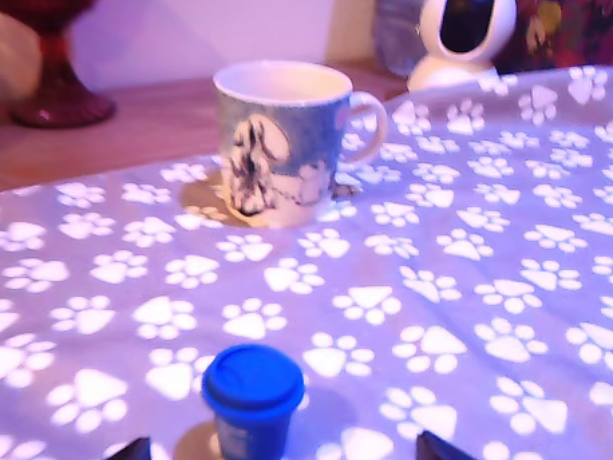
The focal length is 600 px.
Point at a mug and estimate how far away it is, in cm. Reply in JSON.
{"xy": [284, 110], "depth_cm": 33.1}
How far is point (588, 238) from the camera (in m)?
0.371
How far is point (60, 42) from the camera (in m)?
0.510
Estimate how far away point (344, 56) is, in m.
0.707
